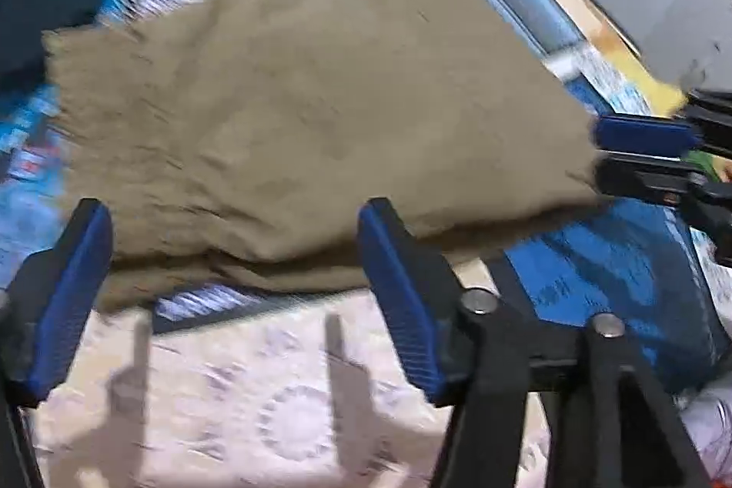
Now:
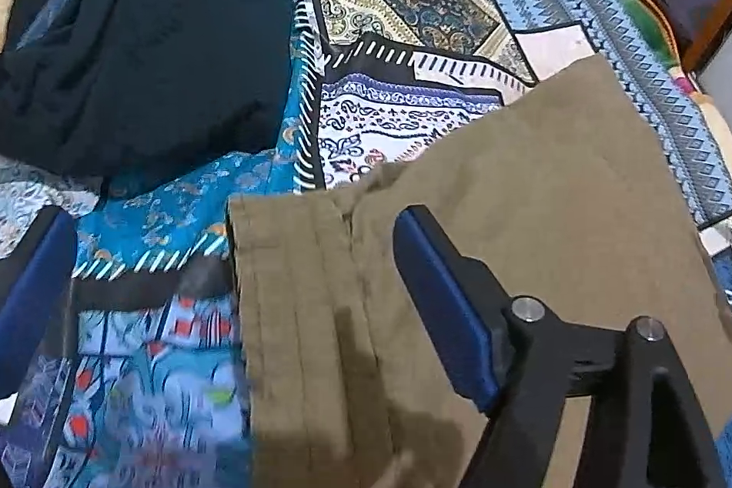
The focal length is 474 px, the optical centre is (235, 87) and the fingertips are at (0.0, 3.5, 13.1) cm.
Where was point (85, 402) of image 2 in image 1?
out of view
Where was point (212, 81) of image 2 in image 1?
[56, 6]
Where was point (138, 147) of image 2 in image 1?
[3, 66]
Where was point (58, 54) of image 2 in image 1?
out of view
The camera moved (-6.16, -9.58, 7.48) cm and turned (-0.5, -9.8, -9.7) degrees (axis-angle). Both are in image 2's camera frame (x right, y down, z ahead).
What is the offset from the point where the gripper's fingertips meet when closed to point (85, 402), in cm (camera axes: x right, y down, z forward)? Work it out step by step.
Same point in image 1: out of view, so can't triangulate
Depth ≈ 23.6 cm
Right of the camera ≈ -9.3 cm
Down from the camera ≈ 19.6 cm
From the fingertips = (right, down, depth) - fingertips = (-9.3, 19.6, 23.6) - (0.0, 3.5, 13.1) = (-9.3, 16.1, 10.5) cm
Would the fingertips close on that exact spot? no
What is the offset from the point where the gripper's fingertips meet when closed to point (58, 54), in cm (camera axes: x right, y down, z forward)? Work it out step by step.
Same point in image 1: out of view, so can't triangulate
Depth ≈ 34.8 cm
Right of the camera ≈ -13.7 cm
Down from the camera ≈ -2.5 cm
From the fingertips = (right, down, depth) - fingertips = (-13.7, -2.5, 34.8) - (0.0, 3.5, 13.1) = (-13.7, -6.0, 21.7) cm
Would the fingertips close on that exact spot? no
